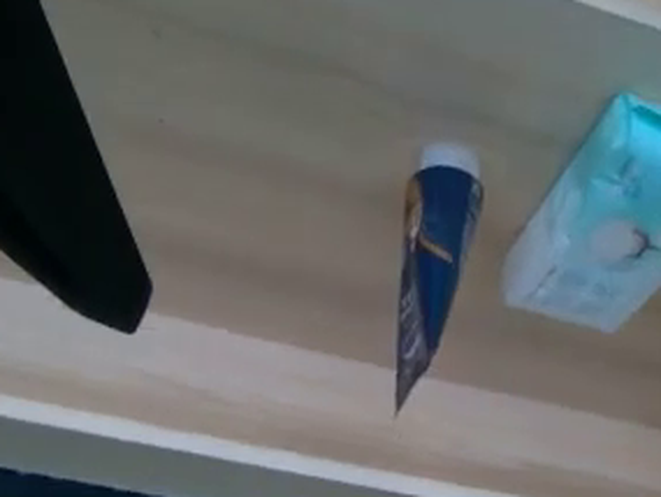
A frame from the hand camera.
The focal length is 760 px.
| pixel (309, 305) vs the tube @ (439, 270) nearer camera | the tube @ (439, 270) |
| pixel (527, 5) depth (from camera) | 0.452 m |
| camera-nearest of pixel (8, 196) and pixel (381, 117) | pixel (8, 196) |
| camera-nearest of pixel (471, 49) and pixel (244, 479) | pixel (471, 49) |
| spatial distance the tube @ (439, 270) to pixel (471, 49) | 0.146 m |
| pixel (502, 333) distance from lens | 0.733 m |
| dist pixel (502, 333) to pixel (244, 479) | 0.275 m |
